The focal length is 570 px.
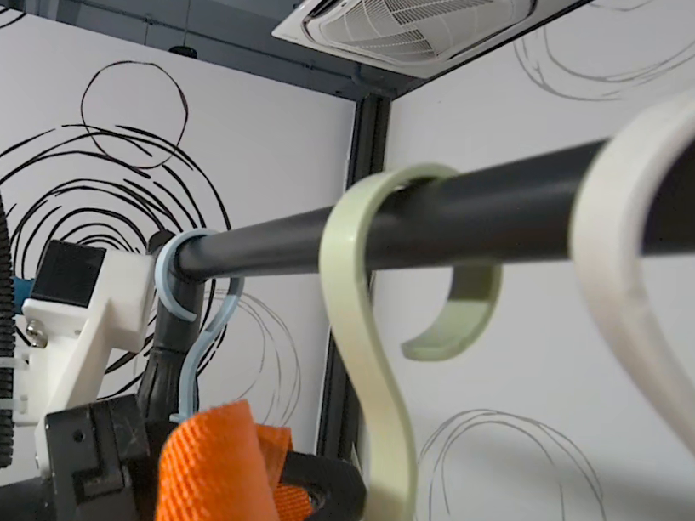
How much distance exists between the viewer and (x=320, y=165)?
729 millimetres

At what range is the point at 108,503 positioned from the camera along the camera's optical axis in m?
0.13

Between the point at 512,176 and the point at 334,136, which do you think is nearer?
the point at 512,176

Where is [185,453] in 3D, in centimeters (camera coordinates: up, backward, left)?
(-2.8, -8.5, 2.5)

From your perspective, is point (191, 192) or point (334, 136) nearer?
point (191, 192)

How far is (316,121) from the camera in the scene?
0.73 m

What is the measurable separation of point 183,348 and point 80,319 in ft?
0.28

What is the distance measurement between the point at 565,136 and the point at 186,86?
36.7cm

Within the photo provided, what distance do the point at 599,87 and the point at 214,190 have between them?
0.35 metres

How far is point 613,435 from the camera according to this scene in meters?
0.48

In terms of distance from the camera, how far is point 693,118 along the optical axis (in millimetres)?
93

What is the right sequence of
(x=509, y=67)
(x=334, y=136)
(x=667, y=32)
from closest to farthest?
(x=667, y=32)
(x=509, y=67)
(x=334, y=136)

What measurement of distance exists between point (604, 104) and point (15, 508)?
499mm

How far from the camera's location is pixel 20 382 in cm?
18.4

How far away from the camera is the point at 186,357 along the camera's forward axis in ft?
0.90

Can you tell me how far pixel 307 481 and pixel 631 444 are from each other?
34.1 cm

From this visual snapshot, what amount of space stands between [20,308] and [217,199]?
18.29 inches

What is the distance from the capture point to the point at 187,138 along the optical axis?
63.6cm

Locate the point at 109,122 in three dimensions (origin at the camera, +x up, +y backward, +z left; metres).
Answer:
(0.144, -0.587, 0.256)

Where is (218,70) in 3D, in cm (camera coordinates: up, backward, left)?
(20.7, -66.2, 15.0)

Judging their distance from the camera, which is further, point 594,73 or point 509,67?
point 509,67

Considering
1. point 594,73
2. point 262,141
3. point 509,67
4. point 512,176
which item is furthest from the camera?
point 262,141

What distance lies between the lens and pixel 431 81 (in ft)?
2.29
